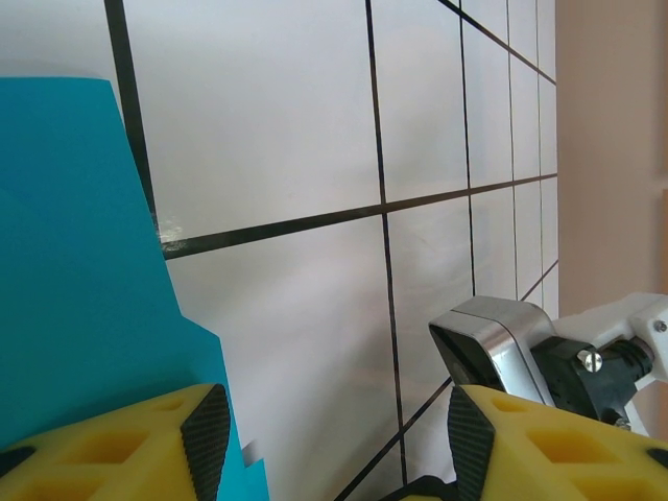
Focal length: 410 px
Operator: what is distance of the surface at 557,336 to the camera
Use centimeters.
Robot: 11.8 centimeters.
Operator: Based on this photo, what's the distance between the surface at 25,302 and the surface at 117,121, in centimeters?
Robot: 3.9 centimeters.
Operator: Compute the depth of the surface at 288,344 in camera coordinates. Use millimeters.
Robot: 126 millimeters.
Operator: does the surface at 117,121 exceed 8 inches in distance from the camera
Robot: No.
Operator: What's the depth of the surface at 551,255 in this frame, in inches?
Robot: 17.9 inches.
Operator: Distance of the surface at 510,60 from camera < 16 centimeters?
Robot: No.
